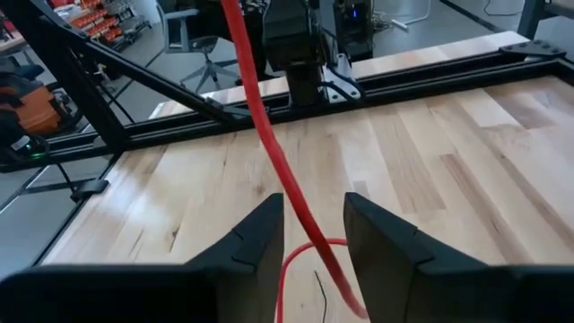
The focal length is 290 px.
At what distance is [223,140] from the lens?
0.494 meters

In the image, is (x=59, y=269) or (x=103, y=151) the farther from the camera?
(x=103, y=151)

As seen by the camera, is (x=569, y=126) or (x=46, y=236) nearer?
(x=569, y=126)

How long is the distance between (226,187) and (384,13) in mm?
3501

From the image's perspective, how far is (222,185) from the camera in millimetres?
406

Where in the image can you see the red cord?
(268,135)

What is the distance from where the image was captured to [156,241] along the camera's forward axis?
0.353 metres

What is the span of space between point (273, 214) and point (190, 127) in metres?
0.468

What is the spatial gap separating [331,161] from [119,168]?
0.368 metres

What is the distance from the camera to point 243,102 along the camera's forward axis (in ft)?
1.807

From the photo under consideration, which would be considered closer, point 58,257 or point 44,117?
point 58,257

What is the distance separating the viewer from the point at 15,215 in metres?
1.884

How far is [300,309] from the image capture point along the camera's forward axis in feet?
0.830

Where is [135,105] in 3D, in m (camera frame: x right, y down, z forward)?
(-1.446, -0.526, 2.795)

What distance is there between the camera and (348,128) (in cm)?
44.0

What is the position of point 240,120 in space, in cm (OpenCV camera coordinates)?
(-7.6, -6.7, 49.7)

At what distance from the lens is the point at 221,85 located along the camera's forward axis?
2.631 meters

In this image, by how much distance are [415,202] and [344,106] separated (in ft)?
0.704
